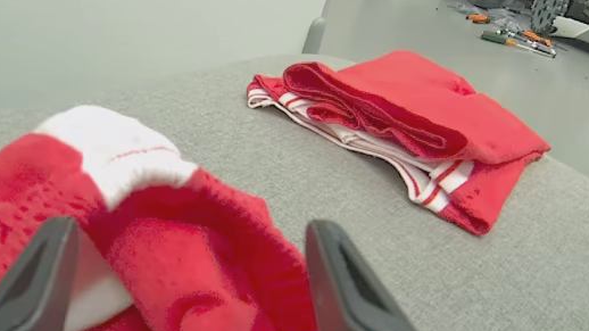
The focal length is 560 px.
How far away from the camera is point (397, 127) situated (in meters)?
0.394

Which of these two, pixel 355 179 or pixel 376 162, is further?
pixel 376 162

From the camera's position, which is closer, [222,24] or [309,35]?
[222,24]

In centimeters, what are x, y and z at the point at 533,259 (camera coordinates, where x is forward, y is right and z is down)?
(37.1, 14.4, 5.9)

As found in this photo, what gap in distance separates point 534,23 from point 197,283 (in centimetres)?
302.5

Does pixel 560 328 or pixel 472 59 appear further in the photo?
pixel 472 59

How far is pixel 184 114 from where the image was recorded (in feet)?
1.327

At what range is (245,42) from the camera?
39.00 inches

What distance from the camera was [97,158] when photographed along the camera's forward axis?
123mm

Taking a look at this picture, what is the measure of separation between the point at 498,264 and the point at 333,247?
0.916 feet

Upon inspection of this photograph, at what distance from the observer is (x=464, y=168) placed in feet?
1.332

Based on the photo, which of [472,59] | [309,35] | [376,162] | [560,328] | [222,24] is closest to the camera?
[560,328]

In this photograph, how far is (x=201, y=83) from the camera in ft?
1.556

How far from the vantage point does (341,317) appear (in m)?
0.085

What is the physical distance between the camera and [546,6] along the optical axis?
2826 millimetres

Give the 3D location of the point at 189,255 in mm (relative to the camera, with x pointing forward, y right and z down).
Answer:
(117, -22, 19)

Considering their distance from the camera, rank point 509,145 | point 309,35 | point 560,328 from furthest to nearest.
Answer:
point 309,35 > point 509,145 > point 560,328

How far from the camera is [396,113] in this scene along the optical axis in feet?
1.288

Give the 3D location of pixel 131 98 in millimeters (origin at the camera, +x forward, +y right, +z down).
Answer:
(402, -119, -50)

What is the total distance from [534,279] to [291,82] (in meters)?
0.212

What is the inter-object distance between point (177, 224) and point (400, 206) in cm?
26.4

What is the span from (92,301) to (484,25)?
2887 millimetres

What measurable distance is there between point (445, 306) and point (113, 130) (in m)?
0.221
